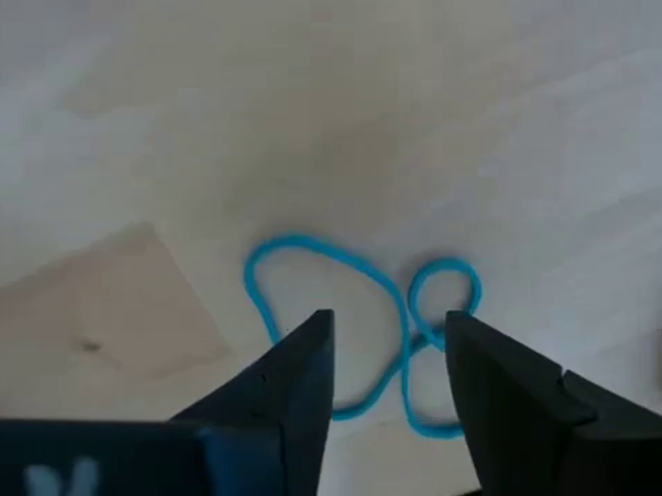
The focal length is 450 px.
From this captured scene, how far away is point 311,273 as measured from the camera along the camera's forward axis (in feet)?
0.441

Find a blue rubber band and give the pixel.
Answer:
[353,338]

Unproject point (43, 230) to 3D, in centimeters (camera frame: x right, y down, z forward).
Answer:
(-8.3, -0.5, 12.9)

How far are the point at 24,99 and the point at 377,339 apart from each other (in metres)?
0.119

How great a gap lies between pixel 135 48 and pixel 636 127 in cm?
13.1

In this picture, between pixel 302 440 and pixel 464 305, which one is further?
pixel 464 305

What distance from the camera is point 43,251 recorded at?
132mm

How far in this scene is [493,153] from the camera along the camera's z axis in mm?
121

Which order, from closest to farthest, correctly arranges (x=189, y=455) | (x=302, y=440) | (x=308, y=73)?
(x=189, y=455) < (x=302, y=440) < (x=308, y=73)

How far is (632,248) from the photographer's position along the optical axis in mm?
131

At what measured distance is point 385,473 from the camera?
166 mm

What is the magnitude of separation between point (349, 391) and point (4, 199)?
11.9cm

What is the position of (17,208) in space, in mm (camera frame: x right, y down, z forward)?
(-89, -11, 127)

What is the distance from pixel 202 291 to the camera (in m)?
0.137

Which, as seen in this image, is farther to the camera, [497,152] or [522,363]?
[497,152]

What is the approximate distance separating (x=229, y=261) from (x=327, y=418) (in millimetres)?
59

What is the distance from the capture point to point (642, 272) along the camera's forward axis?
13.4cm

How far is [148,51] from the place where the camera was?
0.365ft
